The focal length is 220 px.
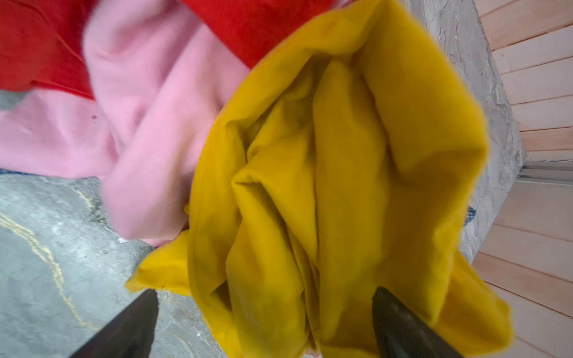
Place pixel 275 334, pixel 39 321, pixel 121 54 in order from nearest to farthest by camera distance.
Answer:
pixel 121 54
pixel 275 334
pixel 39 321

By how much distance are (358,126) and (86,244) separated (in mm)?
220

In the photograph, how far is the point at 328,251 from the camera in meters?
0.097

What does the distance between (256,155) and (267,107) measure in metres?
0.020

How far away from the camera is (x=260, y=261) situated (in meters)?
0.092

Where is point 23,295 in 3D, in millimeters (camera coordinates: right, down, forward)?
(-202, 85, 151)

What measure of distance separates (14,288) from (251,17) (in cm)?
24.5

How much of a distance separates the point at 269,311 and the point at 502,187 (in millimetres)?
589

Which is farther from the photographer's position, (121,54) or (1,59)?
(1,59)

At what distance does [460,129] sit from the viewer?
0.268 feet

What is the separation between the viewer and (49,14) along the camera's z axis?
3.64 inches

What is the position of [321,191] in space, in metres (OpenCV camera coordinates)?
(0.014, 0.005, 0.095)

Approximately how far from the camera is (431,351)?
0.069 metres

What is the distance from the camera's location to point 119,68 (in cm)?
7.8

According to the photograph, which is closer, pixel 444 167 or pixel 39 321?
pixel 444 167

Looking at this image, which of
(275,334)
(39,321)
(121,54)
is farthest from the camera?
(39,321)

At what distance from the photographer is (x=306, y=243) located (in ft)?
0.316

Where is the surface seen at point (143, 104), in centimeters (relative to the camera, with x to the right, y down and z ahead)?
(-5.7, -2.7, 8.2)

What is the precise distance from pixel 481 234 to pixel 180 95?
1.903ft

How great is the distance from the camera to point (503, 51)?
0.434 m

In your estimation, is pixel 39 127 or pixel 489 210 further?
pixel 489 210

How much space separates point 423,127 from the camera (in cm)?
8.7

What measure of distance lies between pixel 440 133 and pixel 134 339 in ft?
0.412
